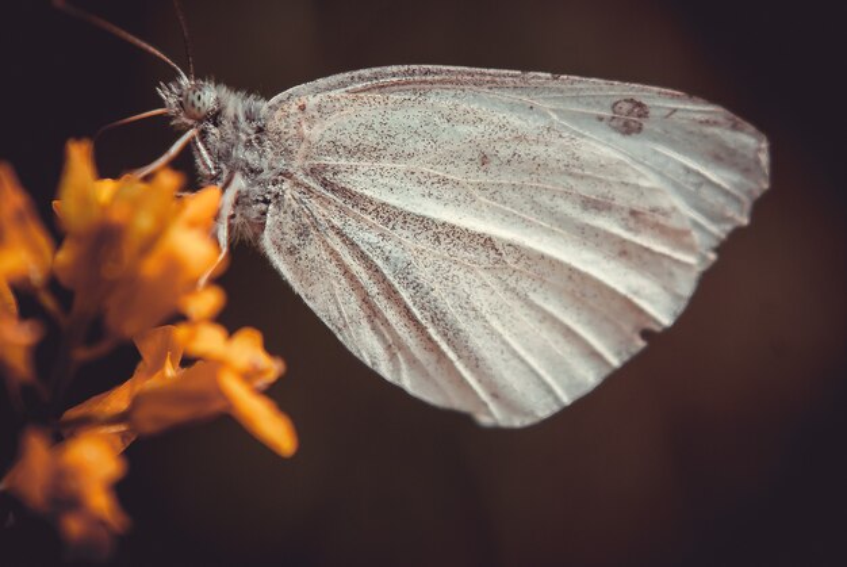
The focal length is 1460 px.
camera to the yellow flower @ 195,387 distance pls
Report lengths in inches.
Somewhere near 2.8 inches.
